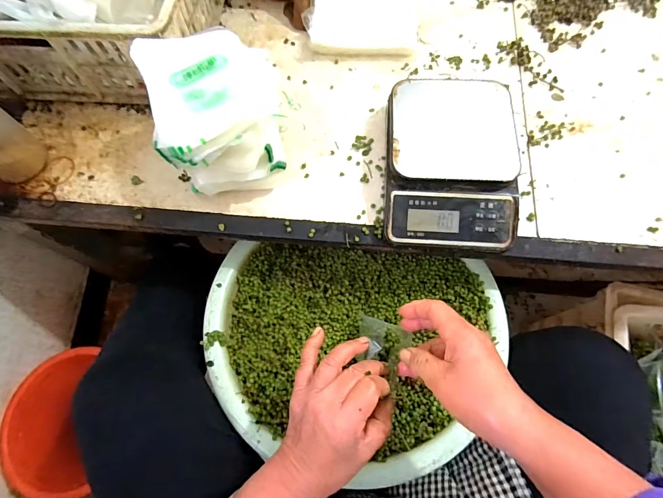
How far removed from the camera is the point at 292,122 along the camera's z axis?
19.94 inches

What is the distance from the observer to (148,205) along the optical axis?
466 millimetres

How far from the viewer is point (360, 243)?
1.471 feet

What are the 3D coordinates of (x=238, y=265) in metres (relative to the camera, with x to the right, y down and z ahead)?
(-0.132, 0.024, 0.520)

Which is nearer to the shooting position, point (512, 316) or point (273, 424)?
point (273, 424)

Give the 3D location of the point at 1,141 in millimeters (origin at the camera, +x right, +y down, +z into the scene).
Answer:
(-400, -131, 443)

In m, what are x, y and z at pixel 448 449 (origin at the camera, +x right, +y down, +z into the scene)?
(0.130, 0.222, 0.405)

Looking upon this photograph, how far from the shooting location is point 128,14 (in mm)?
423

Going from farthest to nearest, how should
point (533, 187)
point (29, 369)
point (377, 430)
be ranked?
point (29, 369), point (533, 187), point (377, 430)

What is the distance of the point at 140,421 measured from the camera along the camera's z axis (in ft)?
1.336

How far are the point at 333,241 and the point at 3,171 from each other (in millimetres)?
422

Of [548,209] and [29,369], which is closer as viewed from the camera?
[548,209]

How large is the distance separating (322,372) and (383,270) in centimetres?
23.0

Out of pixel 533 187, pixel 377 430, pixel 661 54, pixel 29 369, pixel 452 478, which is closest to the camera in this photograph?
pixel 377 430

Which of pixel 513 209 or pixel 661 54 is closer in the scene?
pixel 513 209

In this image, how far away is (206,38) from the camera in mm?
407

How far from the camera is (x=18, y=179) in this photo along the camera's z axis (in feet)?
1.552

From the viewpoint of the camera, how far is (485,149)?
0.430 metres

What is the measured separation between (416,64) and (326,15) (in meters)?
0.153

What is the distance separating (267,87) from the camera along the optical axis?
436 millimetres

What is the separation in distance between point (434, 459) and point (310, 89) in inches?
19.72

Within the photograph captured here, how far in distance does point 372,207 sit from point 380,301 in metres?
0.140

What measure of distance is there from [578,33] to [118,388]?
2.576 ft
